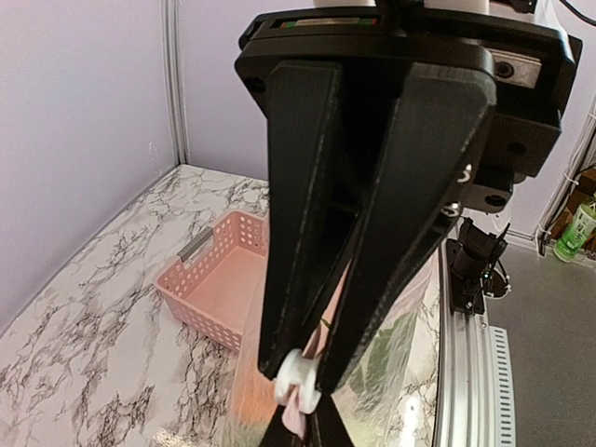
<question>Please tell me whether the surface at [549, 236] or the surface at [459, 417] is farther from the camera.</question>
<answer>The surface at [549, 236] sits farther back.</answer>
<question>Please tell me whether the surface at [215, 235] or the surface at [153, 105] is farther from the camera.</question>
<answer>The surface at [153, 105] sits farther back.</answer>
<question>Please tell me whether the surface at [217, 388] or the surface at [178, 235] is farther from the camera.</question>
<answer>The surface at [178, 235] sits farther back.</answer>
<question>what's the real distance the surface at [215, 235] to the surface at [445, 282]
[centimetres]</question>
<answer>About 43.2 cm apart.</answer>
<question>camera to the surface at [445, 282] distance pls
[centimetres]</question>
<answer>Estimated at 55.5 cm.</answer>
<question>dist the surface at [459, 417] to the surface at [178, 235] (centimetres)?</question>
<answer>Roughly 59.5 cm.</answer>
<question>If I drew a straight line from the surface at [549, 236] to the surface at [217, 388], how long would it be (centimetres)?</question>
<answer>It's about 83.2 cm.</answer>
